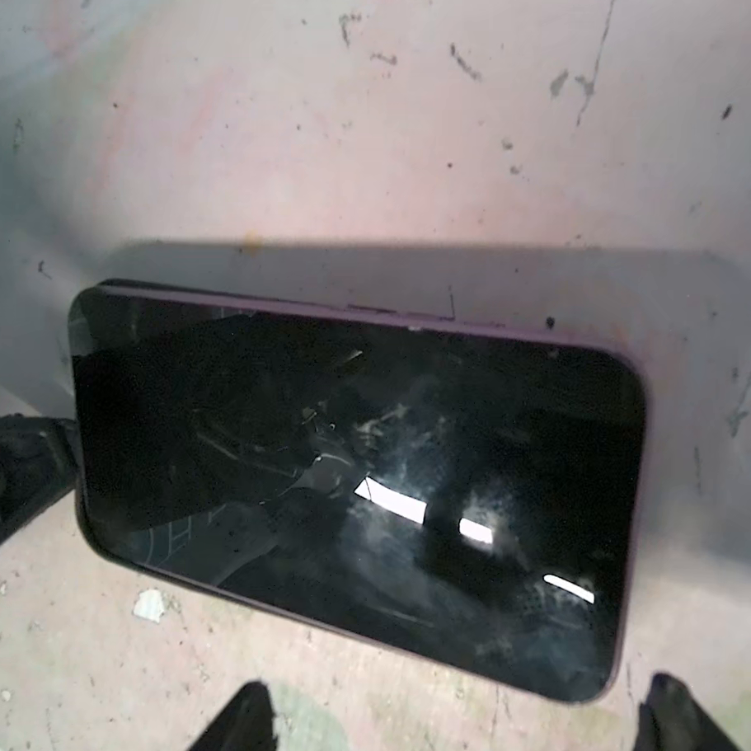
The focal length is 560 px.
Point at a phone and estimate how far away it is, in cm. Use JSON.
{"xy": [378, 475], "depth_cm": 12.2}
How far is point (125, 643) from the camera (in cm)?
17.2
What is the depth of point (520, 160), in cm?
12.6
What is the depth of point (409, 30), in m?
0.129
